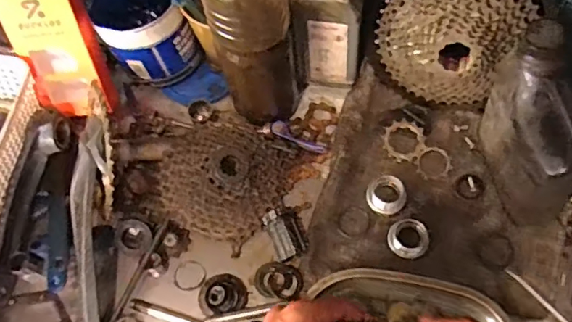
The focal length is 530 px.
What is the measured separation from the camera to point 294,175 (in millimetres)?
605

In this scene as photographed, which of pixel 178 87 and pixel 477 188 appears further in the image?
pixel 178 87

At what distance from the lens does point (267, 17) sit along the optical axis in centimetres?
45.9

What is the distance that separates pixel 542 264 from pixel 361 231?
19.6 cm

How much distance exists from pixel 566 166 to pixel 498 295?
0.582 feet

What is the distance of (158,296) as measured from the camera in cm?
56.5

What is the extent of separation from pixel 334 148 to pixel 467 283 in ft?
0.685

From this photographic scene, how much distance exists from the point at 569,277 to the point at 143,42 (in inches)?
20.50

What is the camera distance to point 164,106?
657mm

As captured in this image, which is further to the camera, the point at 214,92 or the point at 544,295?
the point at 214,92

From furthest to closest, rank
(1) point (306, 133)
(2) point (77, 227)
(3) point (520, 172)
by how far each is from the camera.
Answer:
(1) point (306, 133) > (2) point (77, 227) > (3) point (520, 172)

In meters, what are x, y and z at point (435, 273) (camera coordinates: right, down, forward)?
(0.159, 0.120, 0.549)

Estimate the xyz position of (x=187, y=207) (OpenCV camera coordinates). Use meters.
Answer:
(-0.101, 0.048, 0.560)

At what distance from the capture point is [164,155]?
581mm

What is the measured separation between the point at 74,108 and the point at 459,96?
1.471ft

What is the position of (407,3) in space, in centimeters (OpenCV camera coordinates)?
(12.3, -15.7, 53.6)

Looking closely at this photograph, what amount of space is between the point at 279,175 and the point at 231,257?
104 millimetres

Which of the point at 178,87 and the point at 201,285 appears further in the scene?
the point at 178,87

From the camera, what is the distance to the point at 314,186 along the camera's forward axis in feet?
1.982

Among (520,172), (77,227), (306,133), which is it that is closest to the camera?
(520,172)

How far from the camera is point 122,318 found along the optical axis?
530 mm

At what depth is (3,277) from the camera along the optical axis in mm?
566

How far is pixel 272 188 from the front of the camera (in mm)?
585
